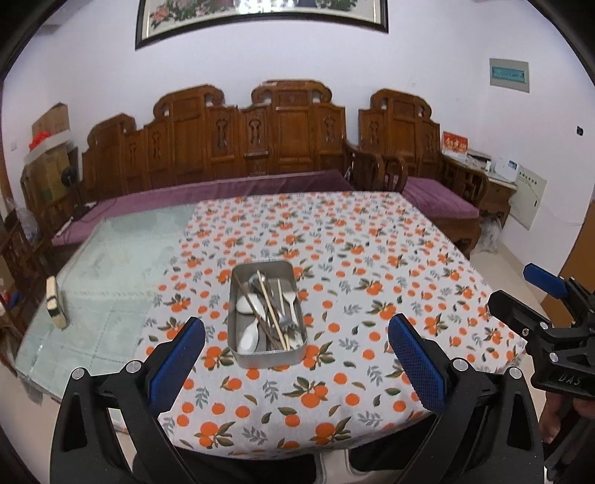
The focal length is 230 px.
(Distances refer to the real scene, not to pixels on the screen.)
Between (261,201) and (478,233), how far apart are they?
1.36m

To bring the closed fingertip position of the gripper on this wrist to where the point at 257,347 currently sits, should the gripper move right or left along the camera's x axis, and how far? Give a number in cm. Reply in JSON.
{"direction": "left", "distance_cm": 6.7}

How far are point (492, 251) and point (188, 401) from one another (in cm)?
211.9

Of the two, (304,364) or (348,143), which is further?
(348,143)

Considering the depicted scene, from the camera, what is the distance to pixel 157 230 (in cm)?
68.6

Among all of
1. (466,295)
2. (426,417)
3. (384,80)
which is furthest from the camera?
(384,80)

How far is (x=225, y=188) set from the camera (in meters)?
1.26

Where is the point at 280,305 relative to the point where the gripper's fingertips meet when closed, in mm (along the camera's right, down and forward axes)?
(-33, 66, 308)

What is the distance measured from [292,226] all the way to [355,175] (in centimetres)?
74.0

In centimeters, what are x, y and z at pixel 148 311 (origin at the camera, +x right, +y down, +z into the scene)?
(-32.3, 12.5, 41.1)

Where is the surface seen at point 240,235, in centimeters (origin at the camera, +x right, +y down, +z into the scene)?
(-16.2, -5.3, 64.7)

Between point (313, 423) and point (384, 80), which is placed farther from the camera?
point (384, 80)

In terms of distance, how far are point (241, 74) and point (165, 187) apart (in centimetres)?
93.8

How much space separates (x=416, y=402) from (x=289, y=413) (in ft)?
0.66

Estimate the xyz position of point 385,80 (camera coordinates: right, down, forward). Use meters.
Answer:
(0.632, -1.230, 1.199)

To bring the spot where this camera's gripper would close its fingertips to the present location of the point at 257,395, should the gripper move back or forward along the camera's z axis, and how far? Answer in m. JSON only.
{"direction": "forward", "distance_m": 0.165}

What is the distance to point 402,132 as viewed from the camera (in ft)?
4.50

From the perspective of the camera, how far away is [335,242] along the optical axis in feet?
2.02

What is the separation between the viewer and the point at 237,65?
3.559ft

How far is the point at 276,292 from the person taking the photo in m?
0.47

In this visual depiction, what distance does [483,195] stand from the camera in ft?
3.45

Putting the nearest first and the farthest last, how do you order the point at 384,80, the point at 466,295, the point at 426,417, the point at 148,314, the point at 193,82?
the point at 426,417, the point at 148,314, the point at 466,295, the point at 193,82, the point at 384,80

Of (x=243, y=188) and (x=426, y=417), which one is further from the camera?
(x=243, y=188)

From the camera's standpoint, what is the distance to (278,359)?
12.61 inches

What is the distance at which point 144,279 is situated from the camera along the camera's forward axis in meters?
0.50

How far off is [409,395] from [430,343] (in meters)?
0.30

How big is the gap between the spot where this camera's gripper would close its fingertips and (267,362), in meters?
0.24
